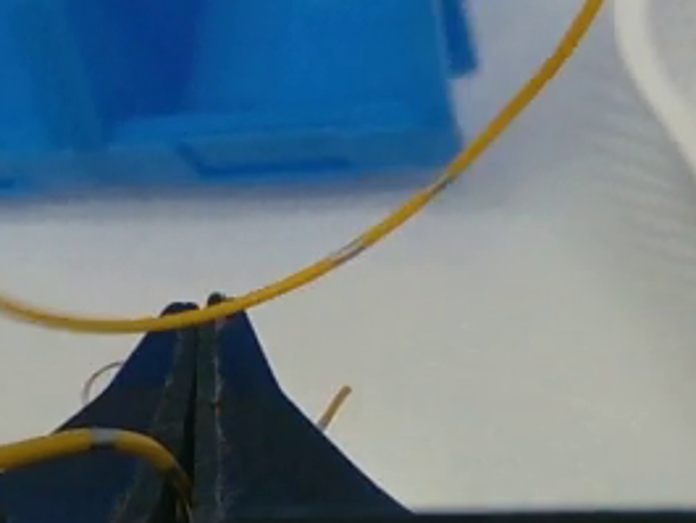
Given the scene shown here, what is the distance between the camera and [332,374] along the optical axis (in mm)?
400

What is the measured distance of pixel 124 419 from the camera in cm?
9.8

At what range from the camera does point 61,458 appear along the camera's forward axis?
0.089m

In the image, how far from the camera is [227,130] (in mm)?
395

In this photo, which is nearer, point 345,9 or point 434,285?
point 434,285

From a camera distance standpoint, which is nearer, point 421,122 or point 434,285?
point 421,122

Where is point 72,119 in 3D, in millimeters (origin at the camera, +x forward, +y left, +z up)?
(404, 110, 57)

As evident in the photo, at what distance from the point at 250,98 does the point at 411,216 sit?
99mm

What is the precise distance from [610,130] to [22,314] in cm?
25.9

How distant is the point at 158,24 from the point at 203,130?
8.1 cm

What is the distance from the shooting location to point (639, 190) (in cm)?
40.0

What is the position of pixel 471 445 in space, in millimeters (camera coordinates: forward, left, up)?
(375, -42, -64)

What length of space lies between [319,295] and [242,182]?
0.184 ft

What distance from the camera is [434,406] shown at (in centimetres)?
38.4

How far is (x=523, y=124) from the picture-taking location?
42.5cm

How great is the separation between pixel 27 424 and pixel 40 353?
1.22 inches

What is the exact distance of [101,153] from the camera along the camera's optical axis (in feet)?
1.346

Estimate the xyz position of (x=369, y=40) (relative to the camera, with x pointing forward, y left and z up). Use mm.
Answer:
(461, -9, 98)

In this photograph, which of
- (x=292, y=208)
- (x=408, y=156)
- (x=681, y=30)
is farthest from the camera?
(x=292, y=208)

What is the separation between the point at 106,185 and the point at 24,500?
0.401 m

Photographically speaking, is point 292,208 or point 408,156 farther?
point 292,208

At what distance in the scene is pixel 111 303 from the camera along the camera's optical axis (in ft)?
1.441

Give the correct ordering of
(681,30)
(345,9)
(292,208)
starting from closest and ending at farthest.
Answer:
(681,30), (292,208), (345,9)
